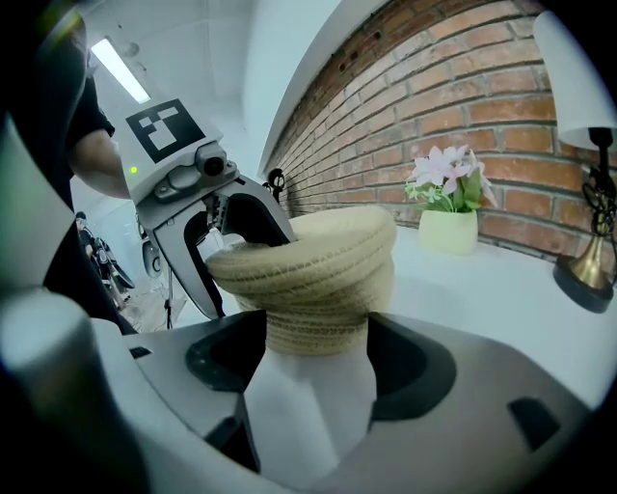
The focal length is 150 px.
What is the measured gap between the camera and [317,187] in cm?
86.9

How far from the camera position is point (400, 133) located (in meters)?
0.31

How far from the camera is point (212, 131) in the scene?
3.90 inches

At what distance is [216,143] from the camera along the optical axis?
0.332ft

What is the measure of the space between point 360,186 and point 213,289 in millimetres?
588

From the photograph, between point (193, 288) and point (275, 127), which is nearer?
point (193, 288)

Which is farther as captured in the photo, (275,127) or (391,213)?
(275,127)

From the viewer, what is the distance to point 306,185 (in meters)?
1.02

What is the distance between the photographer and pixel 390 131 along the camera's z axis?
337mm

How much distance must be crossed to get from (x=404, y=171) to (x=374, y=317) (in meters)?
0.45

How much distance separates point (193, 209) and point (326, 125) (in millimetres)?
746

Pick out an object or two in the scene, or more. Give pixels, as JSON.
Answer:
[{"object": "tilted lid", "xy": [308, 251]}]

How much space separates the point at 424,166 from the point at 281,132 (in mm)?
1252

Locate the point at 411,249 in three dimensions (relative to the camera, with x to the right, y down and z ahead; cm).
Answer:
(22.1, 1.2, 28.2)

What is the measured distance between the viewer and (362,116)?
0.39 meters

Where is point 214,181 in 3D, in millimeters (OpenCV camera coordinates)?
(-89, -58, 115)

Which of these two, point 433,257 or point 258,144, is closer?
point 433,257

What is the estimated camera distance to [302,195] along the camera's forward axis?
113.9 cm
